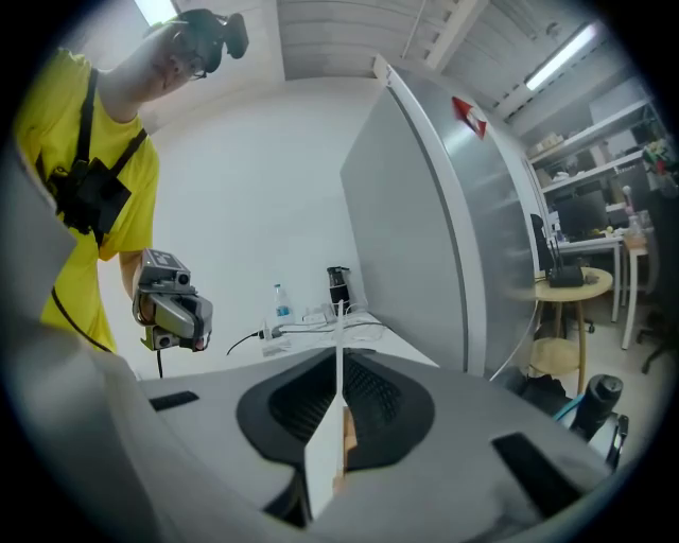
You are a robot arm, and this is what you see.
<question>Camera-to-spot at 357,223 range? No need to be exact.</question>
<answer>Seen from the camera, the spot at 357,223 lies at a depth of 71 centimetres.</answer>
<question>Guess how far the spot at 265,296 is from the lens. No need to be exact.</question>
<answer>The camera is separated from the spot at 265,296 by 80 centimetres.</answer>
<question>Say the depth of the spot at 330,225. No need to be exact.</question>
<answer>From the look of it, the spot at 330,225 is 86 centimetres from the camera.</answer>
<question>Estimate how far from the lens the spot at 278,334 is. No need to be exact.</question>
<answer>The spot at 278,334 lies at roughly 57 centimetres from the camera.</answer>
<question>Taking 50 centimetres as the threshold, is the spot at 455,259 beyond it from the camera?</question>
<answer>No.</answer>
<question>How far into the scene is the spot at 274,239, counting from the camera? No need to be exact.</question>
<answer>In this image, the depth of the spot at 274,239 is roughly 82 centimetres.</answer>
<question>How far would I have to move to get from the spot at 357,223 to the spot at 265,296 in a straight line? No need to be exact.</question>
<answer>The spot at 265,296 lies at a distance from the spot at 357,223 of about 60 centimetres.</answer>
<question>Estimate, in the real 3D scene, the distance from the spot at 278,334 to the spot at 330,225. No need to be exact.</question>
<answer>The estimated distance from the spot at 330,225 to the spot at 278,334 is 60 centimetres.</answer>
